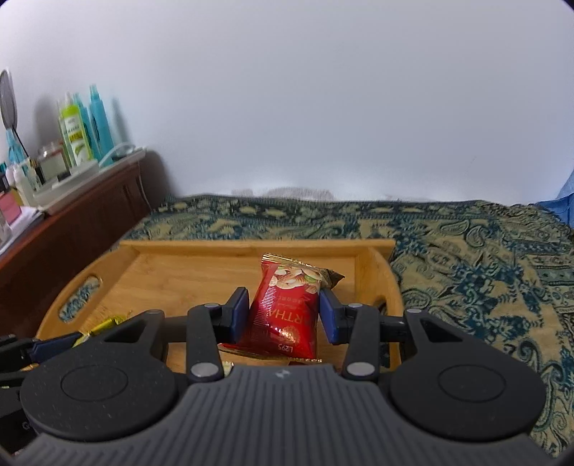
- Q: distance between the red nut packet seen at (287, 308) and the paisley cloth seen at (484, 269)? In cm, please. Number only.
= 24.8
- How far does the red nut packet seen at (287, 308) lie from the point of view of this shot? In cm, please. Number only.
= 12.7
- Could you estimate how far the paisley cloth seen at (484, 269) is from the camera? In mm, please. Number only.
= 236
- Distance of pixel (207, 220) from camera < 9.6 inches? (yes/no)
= No.
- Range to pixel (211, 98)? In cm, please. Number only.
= 46.5
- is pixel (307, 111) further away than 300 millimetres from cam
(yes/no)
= Yes.
